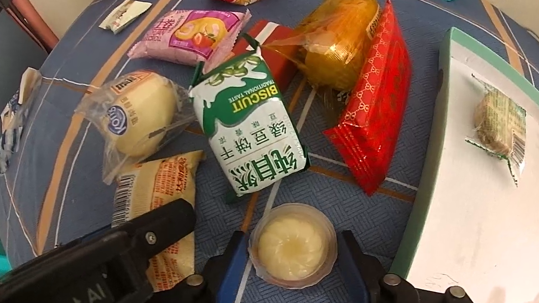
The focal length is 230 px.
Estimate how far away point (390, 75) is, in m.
0.105
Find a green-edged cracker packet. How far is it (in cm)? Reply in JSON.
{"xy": [241, 114], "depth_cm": 10.0}
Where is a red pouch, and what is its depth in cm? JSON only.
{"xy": [364, 136], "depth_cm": 9.2}
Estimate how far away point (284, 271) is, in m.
0.090
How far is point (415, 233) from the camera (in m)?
0.100
